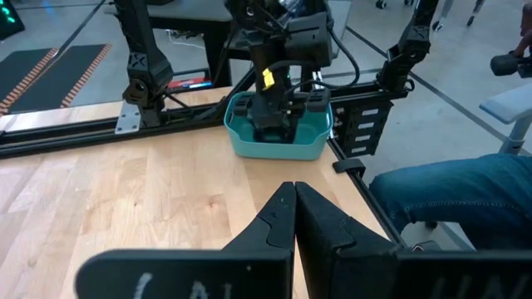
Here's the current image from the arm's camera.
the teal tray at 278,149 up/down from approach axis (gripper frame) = down 12 centimeters
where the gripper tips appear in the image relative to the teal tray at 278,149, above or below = below
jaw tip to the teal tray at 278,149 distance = 41 centimeters
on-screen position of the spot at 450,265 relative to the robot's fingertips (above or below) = below
